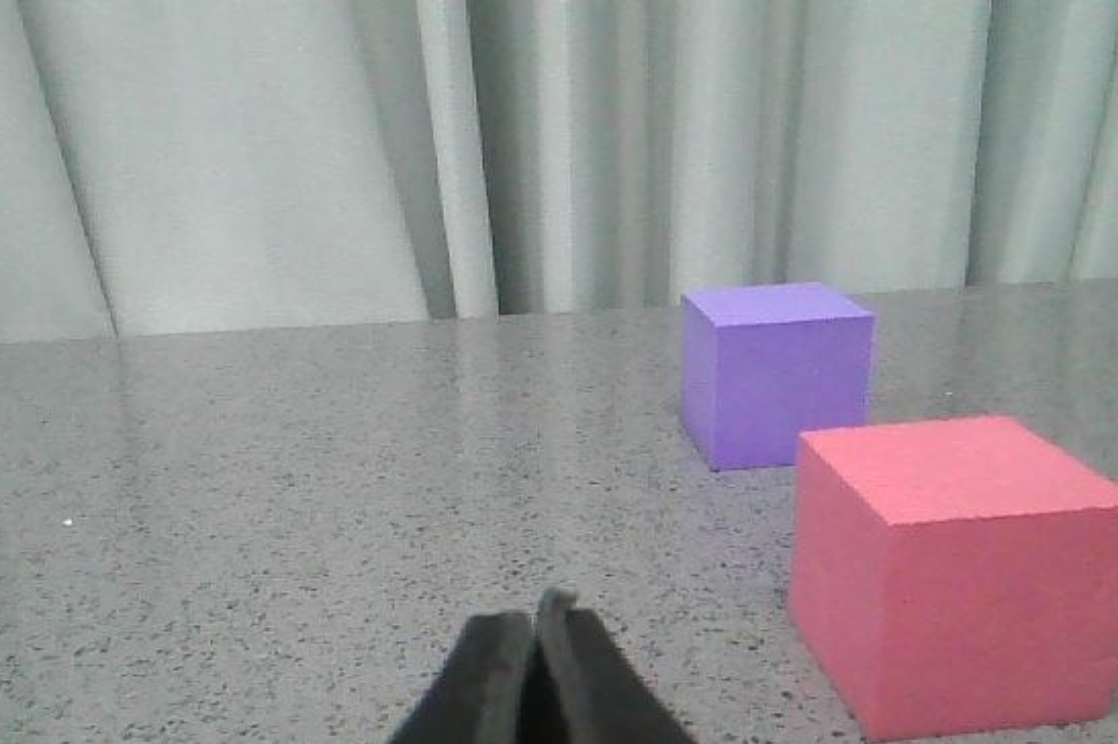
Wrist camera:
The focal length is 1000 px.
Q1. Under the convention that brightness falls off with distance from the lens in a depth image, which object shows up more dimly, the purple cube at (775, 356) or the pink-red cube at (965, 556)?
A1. The purple cube.

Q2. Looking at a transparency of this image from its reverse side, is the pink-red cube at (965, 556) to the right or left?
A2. Left.

